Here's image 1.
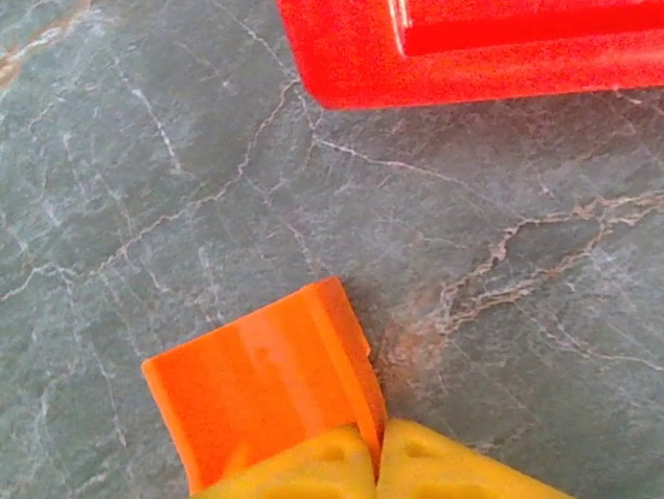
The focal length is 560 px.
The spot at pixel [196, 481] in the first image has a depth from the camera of 9.4 cm.
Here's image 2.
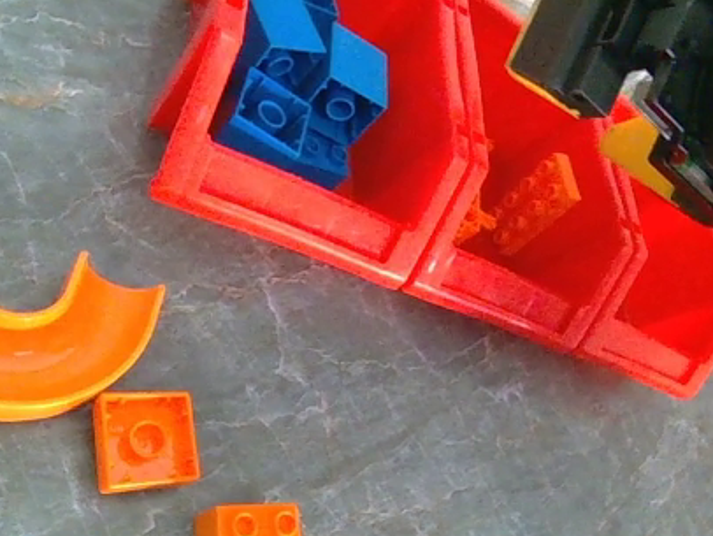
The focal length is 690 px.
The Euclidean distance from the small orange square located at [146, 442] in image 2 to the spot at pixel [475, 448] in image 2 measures 17.1 cm.
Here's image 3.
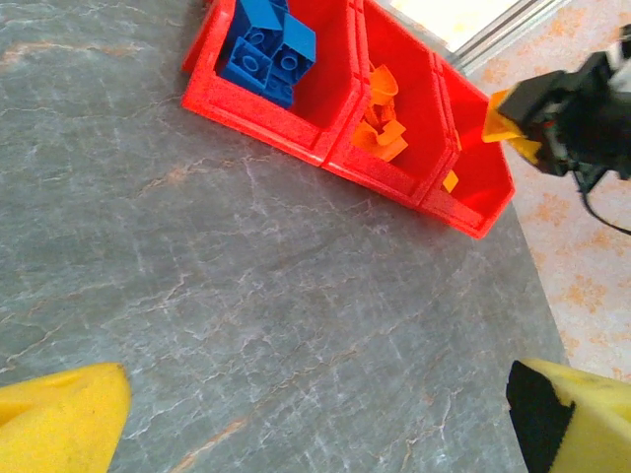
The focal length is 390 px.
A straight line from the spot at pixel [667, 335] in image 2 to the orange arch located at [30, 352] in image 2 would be 38.9 cm long.
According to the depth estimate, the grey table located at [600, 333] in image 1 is 9.2 cm from the camera.
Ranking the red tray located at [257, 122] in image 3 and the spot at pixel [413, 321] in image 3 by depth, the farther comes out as the spot at pixel [413, 321] in image 3.
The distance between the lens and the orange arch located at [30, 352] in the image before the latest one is 22.4 cm.
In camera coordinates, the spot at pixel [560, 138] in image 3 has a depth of 31.2 cm.
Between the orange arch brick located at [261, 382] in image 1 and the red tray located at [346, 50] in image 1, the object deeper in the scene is the orange arch brick.
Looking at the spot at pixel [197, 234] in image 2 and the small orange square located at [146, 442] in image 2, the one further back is the spot at pixel [197, 234] in image 2.
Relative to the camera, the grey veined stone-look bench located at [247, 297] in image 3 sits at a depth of 27.0 cm.
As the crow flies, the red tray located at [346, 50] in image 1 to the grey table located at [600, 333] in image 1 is 6.4 cm.
